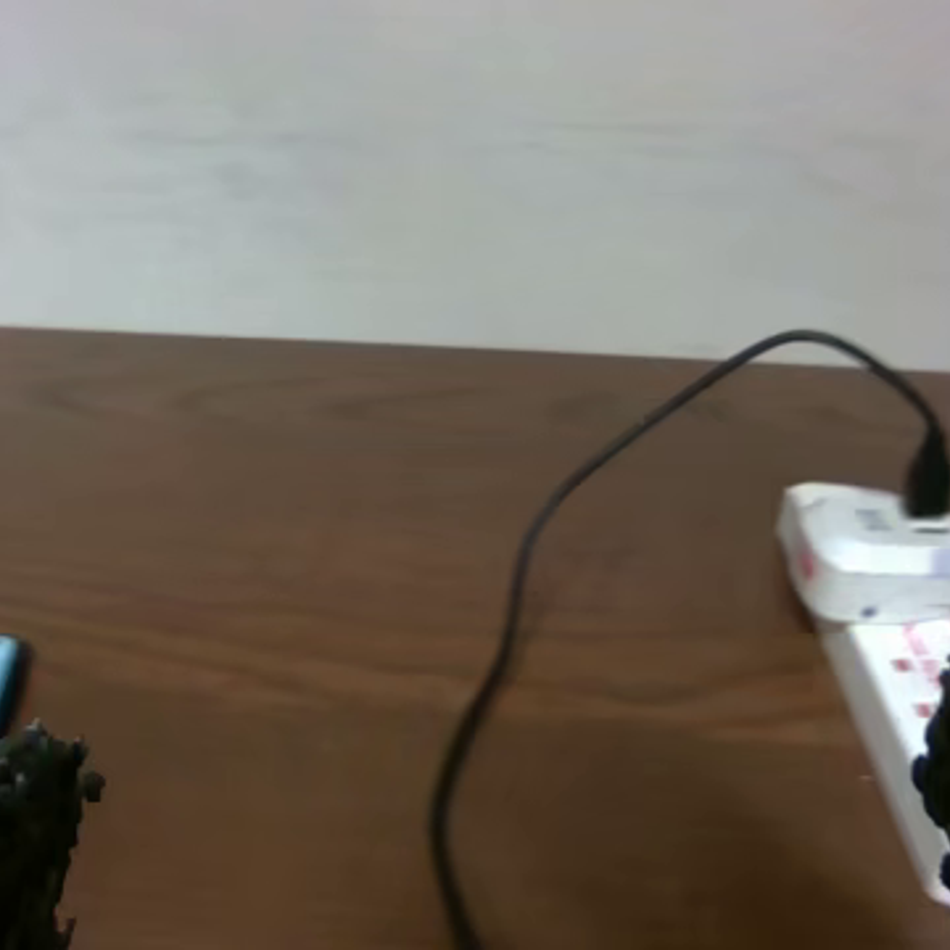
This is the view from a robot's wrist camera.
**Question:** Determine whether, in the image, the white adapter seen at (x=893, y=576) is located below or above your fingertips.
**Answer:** above

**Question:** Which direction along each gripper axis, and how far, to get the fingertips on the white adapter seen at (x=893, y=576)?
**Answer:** right 15.6cm, then down 9.5cm, then forward 19.9cm

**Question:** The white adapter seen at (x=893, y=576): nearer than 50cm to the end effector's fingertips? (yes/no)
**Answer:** yes

